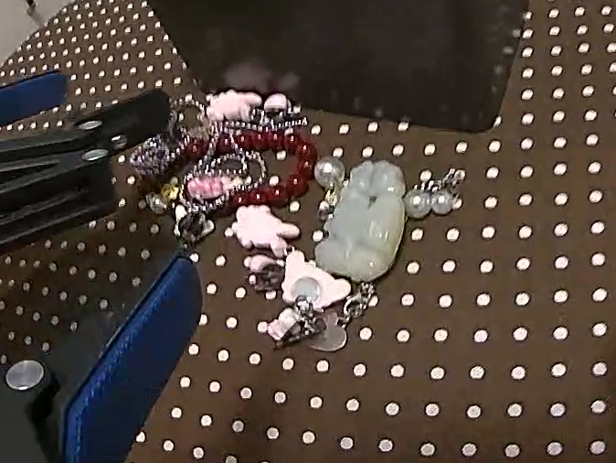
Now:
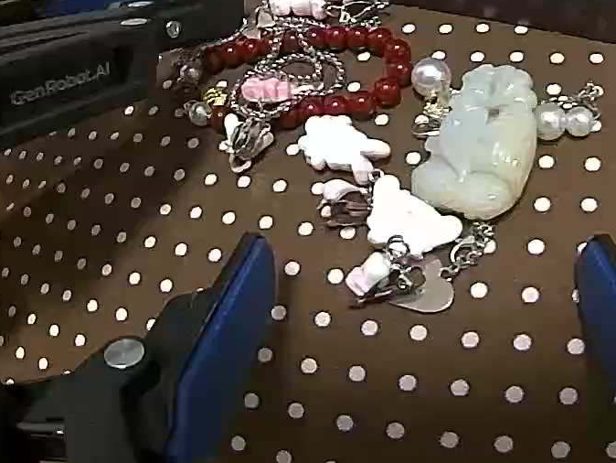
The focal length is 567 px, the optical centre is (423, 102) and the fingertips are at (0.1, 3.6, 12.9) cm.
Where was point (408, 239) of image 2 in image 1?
[310, 298]
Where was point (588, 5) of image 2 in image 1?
[452, 106]
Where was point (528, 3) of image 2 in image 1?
[407, 106]
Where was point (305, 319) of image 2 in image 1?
[242, 360]
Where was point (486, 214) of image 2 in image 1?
[368, 277]
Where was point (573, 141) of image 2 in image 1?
[437, 217]
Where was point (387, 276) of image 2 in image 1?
[295, 325]
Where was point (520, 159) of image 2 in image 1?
[390, 235]
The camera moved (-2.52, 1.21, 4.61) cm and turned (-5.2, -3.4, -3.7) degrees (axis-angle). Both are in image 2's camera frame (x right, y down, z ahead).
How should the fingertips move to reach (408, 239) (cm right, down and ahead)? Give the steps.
Same point in image 1: (310, 298)
Lens distortion: too large to triangulate
Depth ≈ 13.1 cm
Right of the camera = (x - centre x) · depth / focal length = (408 - 423) · 13.1 / 567 = -0.3 cm
Down from the camera = (y - centre y) · depth / focal length = (239 - 102) · 13.1 / 567 = 3.2 cm
From the fingertips = (right, down, depth) - fingertips = (-0.3, 3.2, 13.1) - (0.1, 3.6, 12.9) = (-0.4, -0.4, 0.2) cm
Between the fingers? yes
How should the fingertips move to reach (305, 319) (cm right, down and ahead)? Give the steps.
Same point in image 1: (242, 360)
Lens distortion: too large to triangulate
Depth ≈ 12.8 cm
Right of the camera ≈ -2.9 cm
Down from the camera ≈ 5.3 cm
From the fingertips = (right, down, depth) - fingertips = (-2.9, 5.3, 12.8) - (0.1, 3.6, 12.9) = (-3.0, 1.7, -0.1) cm
Between the fingers? maybe
